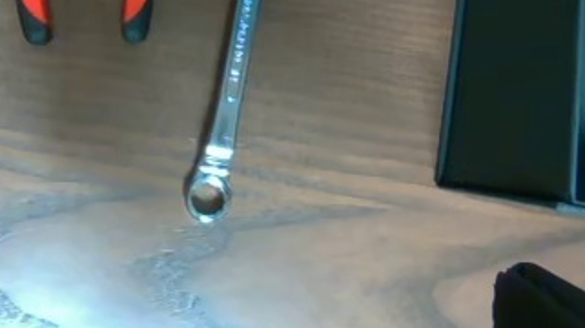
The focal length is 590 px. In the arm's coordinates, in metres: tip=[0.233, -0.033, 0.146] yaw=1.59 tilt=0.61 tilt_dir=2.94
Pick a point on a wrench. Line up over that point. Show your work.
Wrench: pixel (208, 184)
Spot straight below the gripper: (150, 213)
Gap right in the picture ≈ 0.023 m
Gap up in the picture ≈ 0.013 m
Picture right, in the arm's axes = (cos(yaw), sin(yaw)) = (cos(1.59), sin(1.59)) = (-0.019, 1.000)
Picture up, in the arm's axes = (-sin(yaw), cos(yaw)) = (-1.000, -0.019)
Move = gap right × picture right + gap up × picture up = 0.023 × (-0.019, 1.000) + 0.013 × (-1.000, -0.019) = (-0.013, 0.023) m
Goal = tip + move = (0.233, -0.033) + (-0.013, 0.023) = (0.220, -0.010) m
Distance to move = √((-0.013)² + 0.023²) = 0.026 m
Lined up already (within 0.02 m)? 0.026 ≥ 0.02, so no
